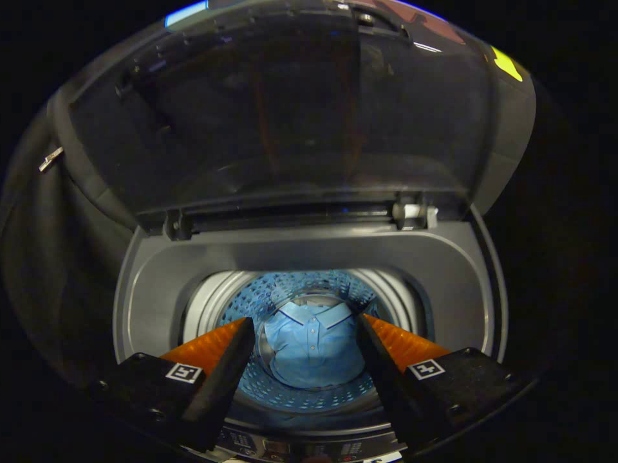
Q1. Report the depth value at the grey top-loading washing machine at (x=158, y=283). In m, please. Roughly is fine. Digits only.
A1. 0.20

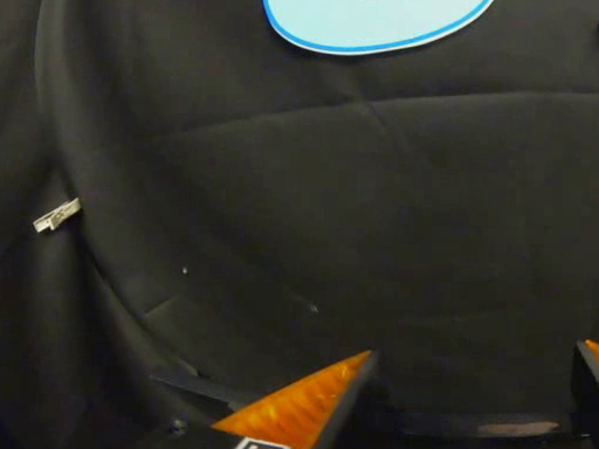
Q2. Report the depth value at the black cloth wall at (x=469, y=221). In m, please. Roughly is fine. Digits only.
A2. 0.45

